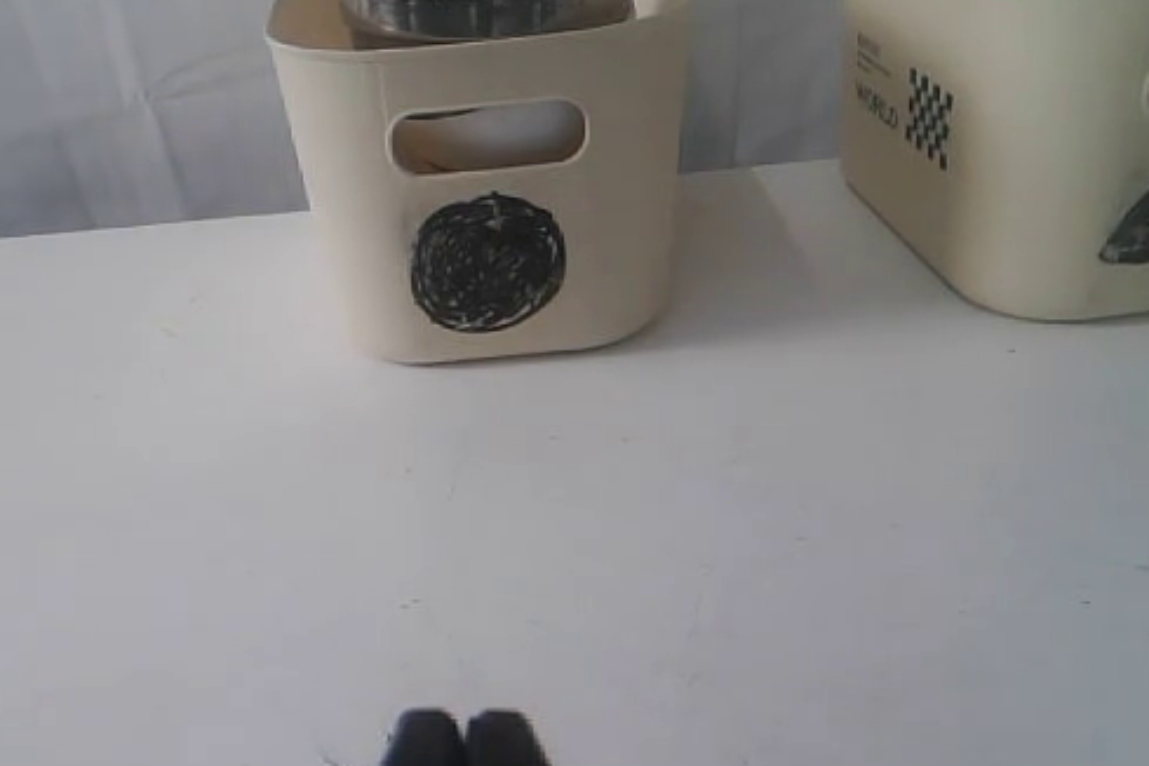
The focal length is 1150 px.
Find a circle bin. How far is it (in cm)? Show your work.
Location: (480, 238)
Edge pixels: (301, 169), (675, 169)
Size in pixels = 675 − 301 = 374 px
Real size ≈ 15.5 cm
Distance = focal length × real size / size in pixels = 1150 × 15.5 / 374 = 47.7 cm
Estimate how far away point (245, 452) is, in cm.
48.6
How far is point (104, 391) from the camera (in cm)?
54.4
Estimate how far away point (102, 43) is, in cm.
72.4
